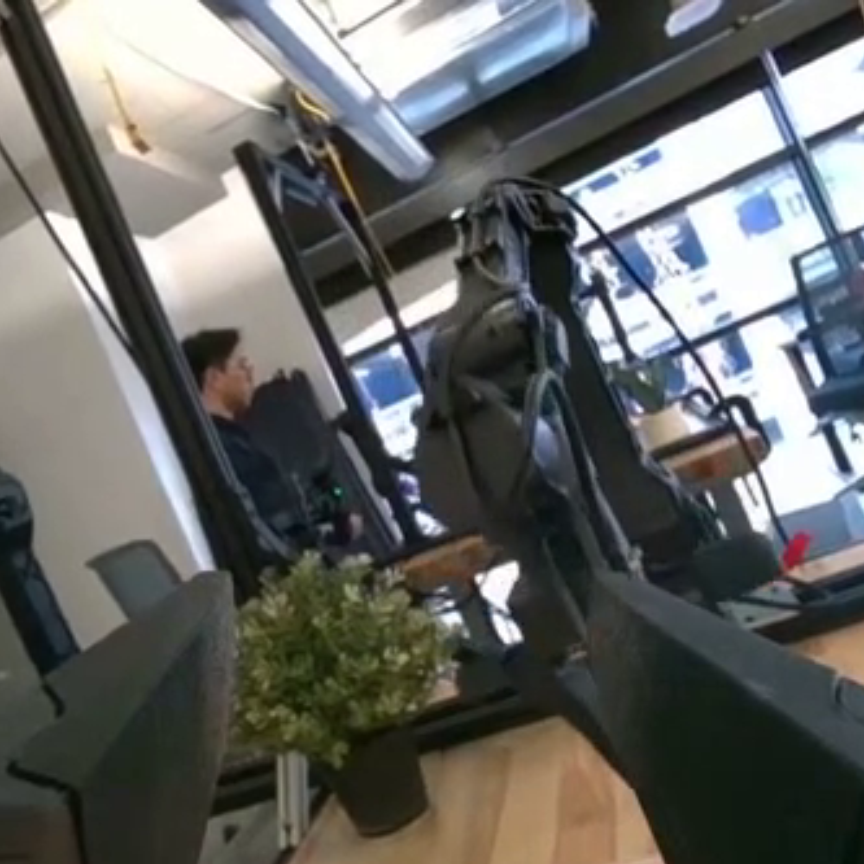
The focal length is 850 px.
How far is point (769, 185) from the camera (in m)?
4.087
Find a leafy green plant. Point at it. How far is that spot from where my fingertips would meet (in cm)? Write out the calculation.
Where the fingertips would meet: pixel (434, 606), depth ≈ 10.9 cm
Leafy green plant: pixel (343, 652), depth ≈ 62.6 cm
Forward = object depth - fingertip depth = 62.6 - 10.9 = 51.7 cm
Right of the fingertips ≈ -1.7 cm
Down from the fingertips ≈ 12.2 cm
Straight-line distance = sqrt(forward^2 + right^2 + down^2) = sqrt(51.7^2 + (-1.7)^2 + 12.2^2) = 53.1 cm
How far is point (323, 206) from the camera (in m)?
2.983
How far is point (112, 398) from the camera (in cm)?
401.0
